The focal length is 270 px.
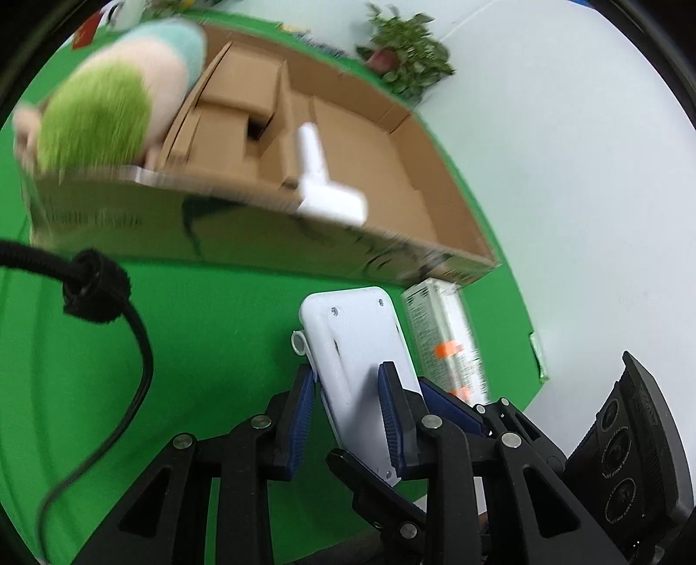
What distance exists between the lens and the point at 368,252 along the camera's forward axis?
0.18 meters

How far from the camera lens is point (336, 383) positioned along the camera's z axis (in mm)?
115

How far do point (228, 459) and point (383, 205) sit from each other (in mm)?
299

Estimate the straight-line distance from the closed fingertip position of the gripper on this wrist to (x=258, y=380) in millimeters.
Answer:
59

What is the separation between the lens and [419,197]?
0.37 meters

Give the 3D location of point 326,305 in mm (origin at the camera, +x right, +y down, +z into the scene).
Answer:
(-9, 2, 125)

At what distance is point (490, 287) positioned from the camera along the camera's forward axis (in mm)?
448

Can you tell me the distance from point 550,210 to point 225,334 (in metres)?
0.76

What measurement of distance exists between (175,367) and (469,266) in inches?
10.43

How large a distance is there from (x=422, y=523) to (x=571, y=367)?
2.196 feet

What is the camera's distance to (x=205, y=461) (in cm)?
6.3

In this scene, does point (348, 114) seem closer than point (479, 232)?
No

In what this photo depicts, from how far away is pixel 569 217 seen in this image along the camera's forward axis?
482 mm

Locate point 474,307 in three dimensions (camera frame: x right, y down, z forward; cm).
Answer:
(19.1, 0.8, 36.9)

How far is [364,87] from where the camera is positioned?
1.118 feet

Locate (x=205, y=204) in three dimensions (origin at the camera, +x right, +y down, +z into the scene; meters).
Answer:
(-0.066, -0.046, 0.107)

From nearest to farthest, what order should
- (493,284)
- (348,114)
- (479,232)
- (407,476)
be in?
(407,476)
(479,232)
(348,114)
(493,284)

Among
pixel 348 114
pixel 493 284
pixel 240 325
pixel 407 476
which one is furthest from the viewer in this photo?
pixel 493 284

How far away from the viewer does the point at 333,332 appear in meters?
0.12

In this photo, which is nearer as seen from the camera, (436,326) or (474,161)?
(436,326)

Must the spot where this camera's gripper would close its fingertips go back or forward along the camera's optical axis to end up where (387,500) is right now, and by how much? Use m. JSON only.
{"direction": "back", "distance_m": 0.043}

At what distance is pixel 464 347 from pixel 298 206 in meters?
0.20

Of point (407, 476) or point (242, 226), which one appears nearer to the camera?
point (407, 476)

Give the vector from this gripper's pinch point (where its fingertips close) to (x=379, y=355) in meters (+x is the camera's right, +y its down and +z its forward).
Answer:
(0.017, -0.008, 0.003)

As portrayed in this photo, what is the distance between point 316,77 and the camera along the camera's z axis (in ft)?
1.01

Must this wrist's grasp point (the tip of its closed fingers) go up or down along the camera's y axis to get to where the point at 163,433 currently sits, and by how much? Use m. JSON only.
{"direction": "down", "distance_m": 0.036}

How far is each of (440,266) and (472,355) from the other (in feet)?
0.31
